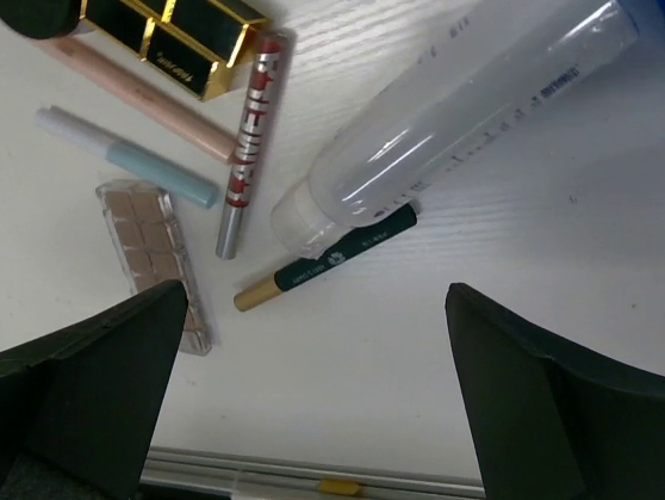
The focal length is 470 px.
**Question:** depth from camera for the point at (466, 430)
**Answer:** Around 11.7 in.

**Question:** Depth of the point at (294, 272) from the viewer?
**Answer:** Around 10.5 in.

**Question:** Does the point at (48, 301) lie farther from the camera than the point at (659, 277)? (Y/N)
**Answer:** Y.

**Question:** For the log: distance between the point at (294, 272) and the point at (462, 269)?
**Answer:** Around 3.6 in.

**Question:** Which is nearer to the camera, would you say: the point at (462, 269) or the point at (335, 199)?
**Answer:** The point at (335, 199).

**Question:** Give an estimate of the distance between the point at (335, 199) and the point at (213, 94).
**Answer:** Around 3.4 in.

**Question:** If I'm looking through this camera, how far away is the point at (213, 94)?
**Answer:** Around 9.0 in.

**Question:** Length of the straight line joining the point at (466, 430) and the point at (48, 301)?
**Answer:** Around 13.5 in.

